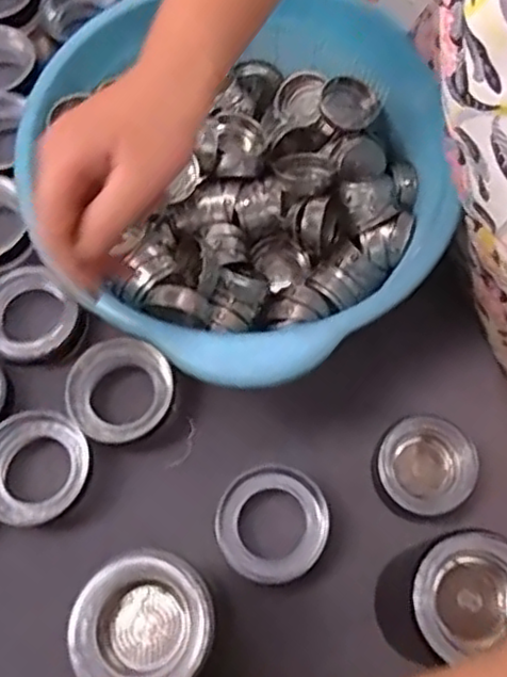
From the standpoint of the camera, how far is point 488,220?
0.346 m

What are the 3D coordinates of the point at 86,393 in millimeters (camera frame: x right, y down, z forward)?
(-112, 37, 504)

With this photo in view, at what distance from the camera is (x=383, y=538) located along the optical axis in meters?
0.486

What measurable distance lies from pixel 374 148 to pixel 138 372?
0.769 feet

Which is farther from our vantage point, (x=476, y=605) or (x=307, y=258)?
(x=307, y=258)

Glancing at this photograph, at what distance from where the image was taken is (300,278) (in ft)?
1.756

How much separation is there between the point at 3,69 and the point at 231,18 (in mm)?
341

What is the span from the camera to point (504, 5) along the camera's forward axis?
0.250 m

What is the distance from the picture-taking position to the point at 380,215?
19.21 inches

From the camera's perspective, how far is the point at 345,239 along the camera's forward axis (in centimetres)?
50.5

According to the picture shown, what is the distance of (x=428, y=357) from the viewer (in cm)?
52.5

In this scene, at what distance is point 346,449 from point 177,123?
0.265 meters

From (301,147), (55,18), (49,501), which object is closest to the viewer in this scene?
(49,501)

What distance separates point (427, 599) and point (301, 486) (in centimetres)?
12.1

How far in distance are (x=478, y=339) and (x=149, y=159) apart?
30.4cm

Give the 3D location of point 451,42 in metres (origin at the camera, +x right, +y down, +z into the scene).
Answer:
(0.083, -0.125, 0.289)

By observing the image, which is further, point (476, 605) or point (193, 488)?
point (193, 488)

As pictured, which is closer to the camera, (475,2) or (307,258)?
(475,2)

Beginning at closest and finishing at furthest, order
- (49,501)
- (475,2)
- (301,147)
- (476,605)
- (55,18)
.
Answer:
(475,2) < (476,605) < (49,501) < (301,147) < (55,18)

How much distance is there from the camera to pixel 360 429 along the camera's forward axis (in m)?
0.508

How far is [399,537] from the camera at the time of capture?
0.485 metres

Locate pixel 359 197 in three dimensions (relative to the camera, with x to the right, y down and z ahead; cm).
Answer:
(7.3, -9.7, 48.6)

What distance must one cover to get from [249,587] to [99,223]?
0.868 ft
